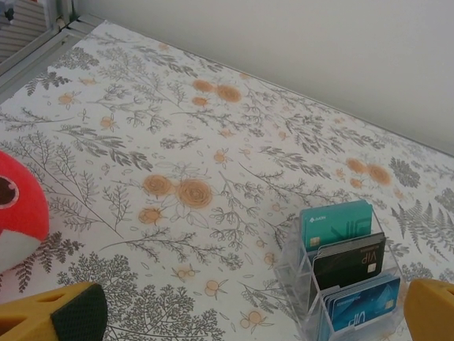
Query: Distance of the pink plush toy at <24, 212> from the lens, in centimeters? Roughly is fine. Spell it out.
Result: Twenty-one centimetres.
Query: Where does the pink plush toy at <24, 212> sit, left or right, with respect to the gripper?
Result: Left.
Query: Going 10 centimetres along the direction the fingers point: short of the teal credit card at <335, 223> still?
Result: Yes.
Query: Fingertips: closer than 30 centimetres to the card holder at <294, 267>?
Result: Yes.
Query: Is the gripper currently to the right of the teal credit card at <335, 223>, so that it must move left?
Result: No.
